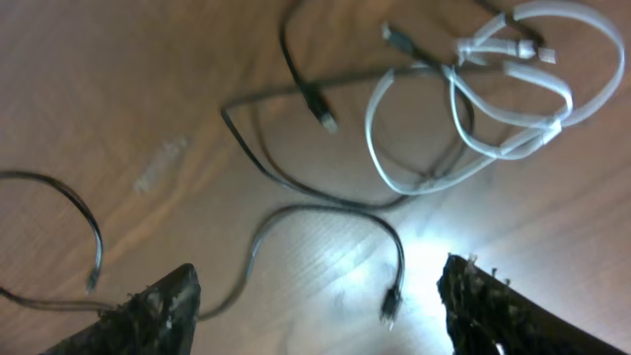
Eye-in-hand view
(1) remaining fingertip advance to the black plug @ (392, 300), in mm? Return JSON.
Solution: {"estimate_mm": 180}
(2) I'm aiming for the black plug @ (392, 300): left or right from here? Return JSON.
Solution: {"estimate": "right"}
